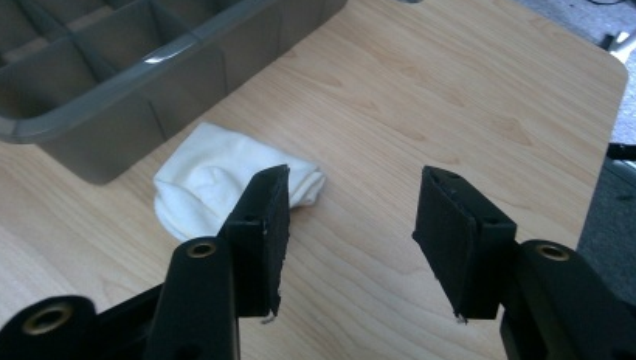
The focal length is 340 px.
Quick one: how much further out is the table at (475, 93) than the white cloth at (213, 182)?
~4.1 in
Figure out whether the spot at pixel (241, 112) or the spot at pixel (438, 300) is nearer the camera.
the spot at pixel (438, 300)
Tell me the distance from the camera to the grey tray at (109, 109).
~6.9 in
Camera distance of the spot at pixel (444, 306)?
~8.7 in
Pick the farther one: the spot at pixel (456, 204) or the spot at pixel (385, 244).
the spot at pixel (385, 244)
